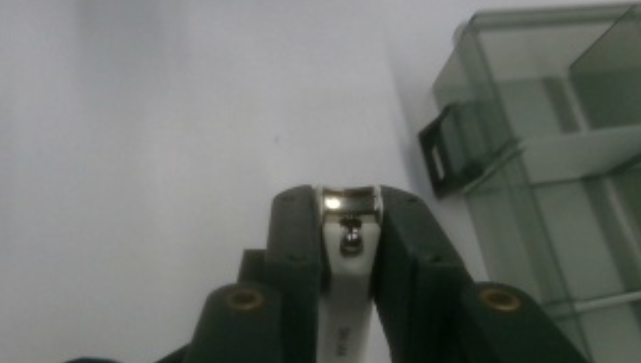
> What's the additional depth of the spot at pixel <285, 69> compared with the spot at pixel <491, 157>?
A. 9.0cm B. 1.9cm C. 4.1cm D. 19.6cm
C. 4.1cm
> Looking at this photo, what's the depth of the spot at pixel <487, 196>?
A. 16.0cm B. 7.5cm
A. 16.0cm
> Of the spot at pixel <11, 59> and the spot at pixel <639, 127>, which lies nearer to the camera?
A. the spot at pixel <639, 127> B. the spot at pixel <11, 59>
A. the spot at pixel <639, 127>
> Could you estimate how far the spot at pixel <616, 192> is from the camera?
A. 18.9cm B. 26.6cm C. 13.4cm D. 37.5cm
A. 18.9cm
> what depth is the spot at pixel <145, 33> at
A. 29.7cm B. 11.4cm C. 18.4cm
C. 18.4cm
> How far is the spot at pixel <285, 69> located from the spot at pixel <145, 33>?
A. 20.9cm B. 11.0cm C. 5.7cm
C. 5.7cm
